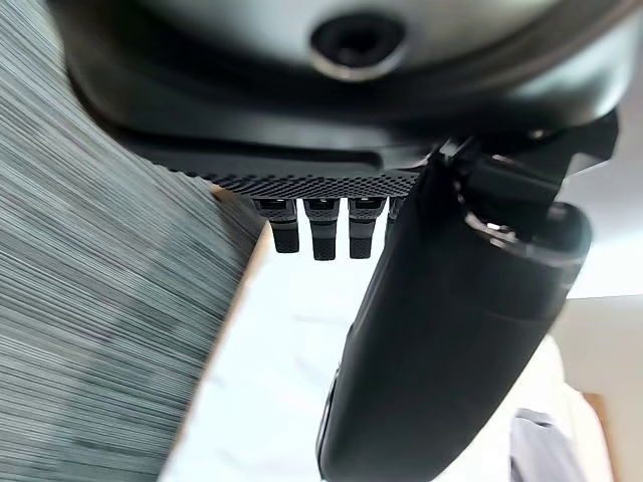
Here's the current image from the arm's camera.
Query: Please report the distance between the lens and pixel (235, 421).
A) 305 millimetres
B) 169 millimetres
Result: A
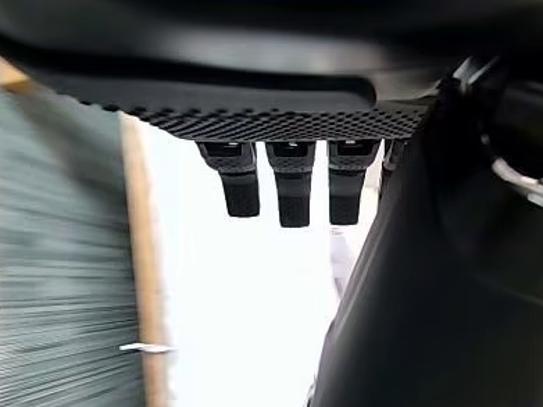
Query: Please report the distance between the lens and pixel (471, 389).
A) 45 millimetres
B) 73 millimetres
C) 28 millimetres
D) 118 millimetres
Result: B
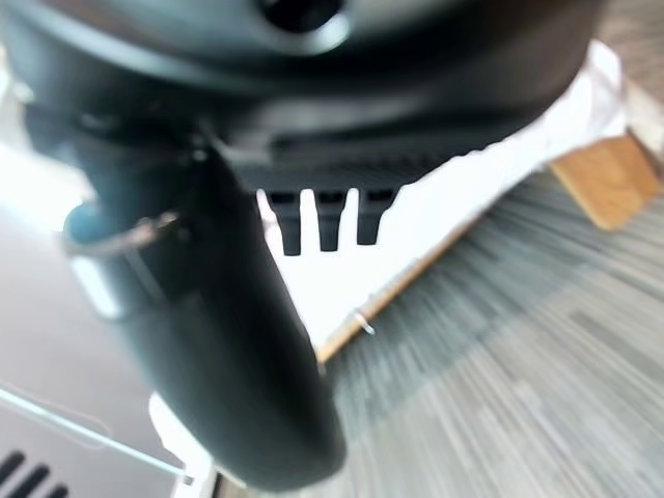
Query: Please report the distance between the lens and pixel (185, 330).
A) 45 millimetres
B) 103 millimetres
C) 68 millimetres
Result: C
